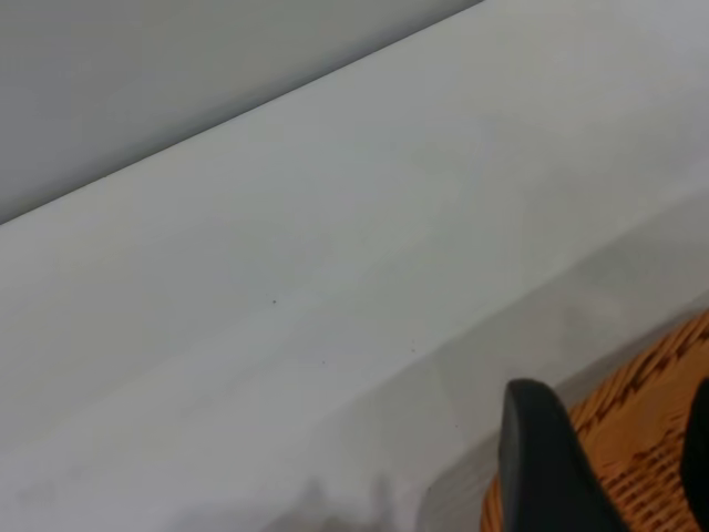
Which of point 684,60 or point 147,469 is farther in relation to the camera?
point 684,60

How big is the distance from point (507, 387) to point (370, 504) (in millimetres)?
96

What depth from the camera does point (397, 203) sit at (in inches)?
17.71

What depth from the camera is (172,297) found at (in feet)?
1.363

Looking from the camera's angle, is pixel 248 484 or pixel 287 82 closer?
pixel 248 484

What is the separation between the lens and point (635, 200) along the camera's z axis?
1.478ft

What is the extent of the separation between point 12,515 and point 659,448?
33.8cm

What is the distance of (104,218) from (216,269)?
0.082 metres

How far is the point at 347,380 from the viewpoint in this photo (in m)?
0.387

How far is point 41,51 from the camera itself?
375mm

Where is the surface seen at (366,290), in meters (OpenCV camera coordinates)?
(0.002, 0.010, 0.417)

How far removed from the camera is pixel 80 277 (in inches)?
16.54

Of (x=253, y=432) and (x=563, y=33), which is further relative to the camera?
(x=563, y=33)

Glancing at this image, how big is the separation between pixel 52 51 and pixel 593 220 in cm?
33.9

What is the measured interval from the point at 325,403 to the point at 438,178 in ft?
0.572

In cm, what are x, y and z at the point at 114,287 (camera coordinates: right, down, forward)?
(-15.1, 0.8, 41.8)

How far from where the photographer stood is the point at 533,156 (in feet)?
1.537

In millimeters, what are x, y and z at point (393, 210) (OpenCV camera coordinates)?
(21, -42, 447)

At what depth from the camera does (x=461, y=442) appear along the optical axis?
36.8cm

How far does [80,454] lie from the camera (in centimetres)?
37.1

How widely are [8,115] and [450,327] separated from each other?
0.285 meters
